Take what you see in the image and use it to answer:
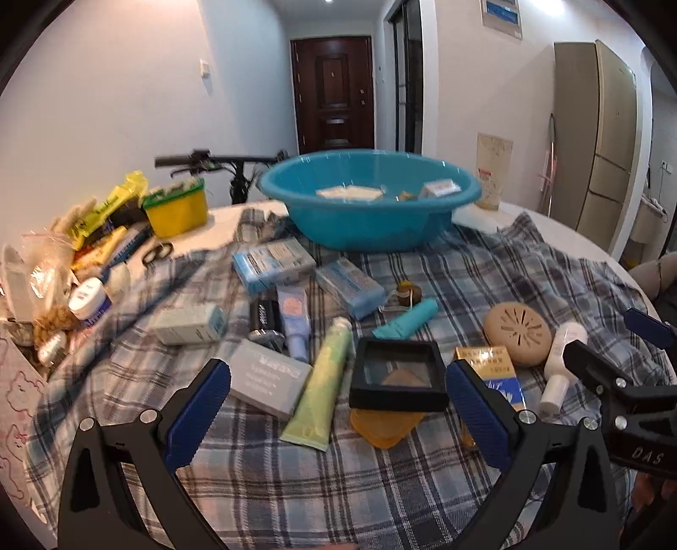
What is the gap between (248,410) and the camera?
0.174m

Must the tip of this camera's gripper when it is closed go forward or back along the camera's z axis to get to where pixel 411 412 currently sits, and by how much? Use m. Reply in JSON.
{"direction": "forward", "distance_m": 0.028}

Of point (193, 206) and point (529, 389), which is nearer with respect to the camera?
point (529, 389)

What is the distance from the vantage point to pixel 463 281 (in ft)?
0.988

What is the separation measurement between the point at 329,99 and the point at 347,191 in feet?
12.721

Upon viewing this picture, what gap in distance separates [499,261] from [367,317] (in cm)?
19.7

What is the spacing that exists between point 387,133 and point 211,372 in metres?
3.637

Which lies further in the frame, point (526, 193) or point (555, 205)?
point (526, 193)

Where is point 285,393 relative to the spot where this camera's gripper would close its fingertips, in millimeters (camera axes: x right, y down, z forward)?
(-38, 44, 46)

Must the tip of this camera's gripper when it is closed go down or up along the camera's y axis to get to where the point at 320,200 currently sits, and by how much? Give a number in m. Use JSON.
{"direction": "up", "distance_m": 0.125}

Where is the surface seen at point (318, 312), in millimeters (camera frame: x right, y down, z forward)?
(-21, 27, 272)

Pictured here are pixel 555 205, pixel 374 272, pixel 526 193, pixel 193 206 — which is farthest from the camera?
pixel 526 193

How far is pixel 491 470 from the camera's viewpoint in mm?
128

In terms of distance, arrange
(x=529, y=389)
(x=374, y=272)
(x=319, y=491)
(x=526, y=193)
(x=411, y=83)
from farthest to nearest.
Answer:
(x=411, y=83), (x=526, y=193), (x=374, y=272), (x=529, y=389), (x=319, y=491)

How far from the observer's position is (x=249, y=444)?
150 millimetres

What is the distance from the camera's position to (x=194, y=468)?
130mm

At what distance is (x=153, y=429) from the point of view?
0.179ft

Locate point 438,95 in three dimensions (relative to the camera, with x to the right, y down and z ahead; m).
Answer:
(0.592, -1.130, 1.155)

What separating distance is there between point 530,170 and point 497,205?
4.890 feet

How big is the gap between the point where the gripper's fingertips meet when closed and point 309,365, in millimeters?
77

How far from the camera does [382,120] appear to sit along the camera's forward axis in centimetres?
308.3

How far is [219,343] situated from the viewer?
22.0 cm

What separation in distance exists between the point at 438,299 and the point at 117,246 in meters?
0.559

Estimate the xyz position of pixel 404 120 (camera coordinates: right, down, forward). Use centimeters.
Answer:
(72.9, -182.9, 239.5)

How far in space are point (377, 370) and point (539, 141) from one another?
2032mm

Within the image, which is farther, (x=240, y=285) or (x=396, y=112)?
(x=396, y=112)

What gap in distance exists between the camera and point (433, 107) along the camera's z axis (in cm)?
127.2
